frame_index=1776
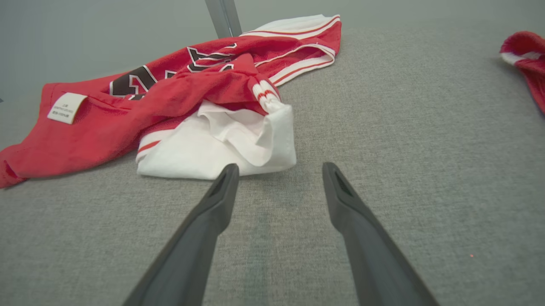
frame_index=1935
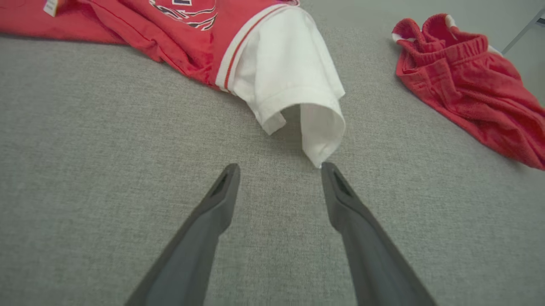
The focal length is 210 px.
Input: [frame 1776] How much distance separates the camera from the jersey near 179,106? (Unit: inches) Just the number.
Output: 6.4
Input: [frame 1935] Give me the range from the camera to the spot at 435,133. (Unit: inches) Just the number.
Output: 7.3
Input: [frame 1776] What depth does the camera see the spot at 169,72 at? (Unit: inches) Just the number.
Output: 10.0
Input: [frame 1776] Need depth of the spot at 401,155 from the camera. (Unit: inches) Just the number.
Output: 5.8
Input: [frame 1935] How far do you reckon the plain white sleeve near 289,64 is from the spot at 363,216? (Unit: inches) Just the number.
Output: 3.8
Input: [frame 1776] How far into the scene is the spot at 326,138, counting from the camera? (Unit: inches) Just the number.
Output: 6.5
